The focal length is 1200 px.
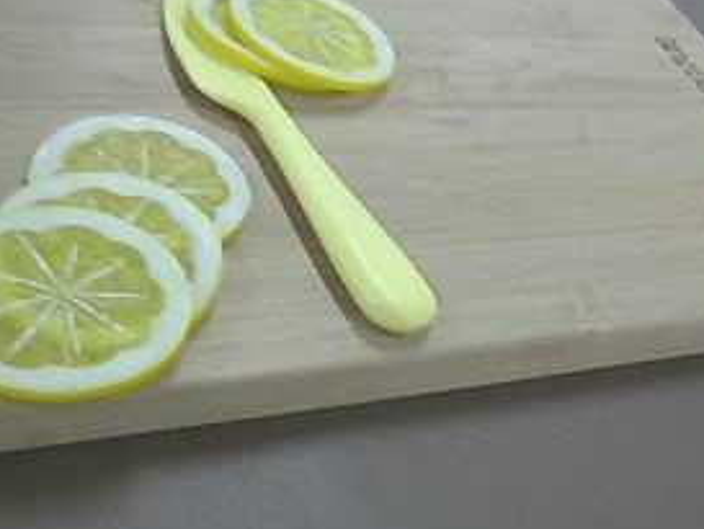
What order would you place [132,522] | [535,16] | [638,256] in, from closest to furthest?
[132,522] < [638,256] < [535,16]

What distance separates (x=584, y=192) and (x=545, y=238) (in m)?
0.03

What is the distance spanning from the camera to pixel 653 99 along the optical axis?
45.2 centimetres

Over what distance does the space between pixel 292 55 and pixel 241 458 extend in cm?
14.4

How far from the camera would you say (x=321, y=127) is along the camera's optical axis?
1.265ft

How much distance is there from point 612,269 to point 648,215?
37 millimetres

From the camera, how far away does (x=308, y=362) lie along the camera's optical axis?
0.31 metres

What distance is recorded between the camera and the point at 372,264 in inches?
12.96

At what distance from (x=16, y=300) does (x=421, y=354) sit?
0.329 ft

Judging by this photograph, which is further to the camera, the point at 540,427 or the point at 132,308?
the point at 540,427

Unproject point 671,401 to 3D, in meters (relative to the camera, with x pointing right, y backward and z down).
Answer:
(0.096, -0.352, 0.041)

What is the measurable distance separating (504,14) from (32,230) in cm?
23.3

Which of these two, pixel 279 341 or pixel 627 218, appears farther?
pixel 627 218

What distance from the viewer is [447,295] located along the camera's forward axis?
1.113 feet

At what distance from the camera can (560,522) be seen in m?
0.31

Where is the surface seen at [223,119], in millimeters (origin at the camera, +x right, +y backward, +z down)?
(-39, -378, -44)

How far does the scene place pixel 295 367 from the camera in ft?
1.00

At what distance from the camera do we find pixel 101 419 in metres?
0.29

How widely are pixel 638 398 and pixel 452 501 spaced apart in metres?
0.08

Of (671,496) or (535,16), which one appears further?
(535,16)

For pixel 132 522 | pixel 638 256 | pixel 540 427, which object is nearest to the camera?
pixel 132 522

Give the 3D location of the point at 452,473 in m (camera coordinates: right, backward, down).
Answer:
(0.026, -0.313, 0.055)

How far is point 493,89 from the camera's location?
1.407 feet
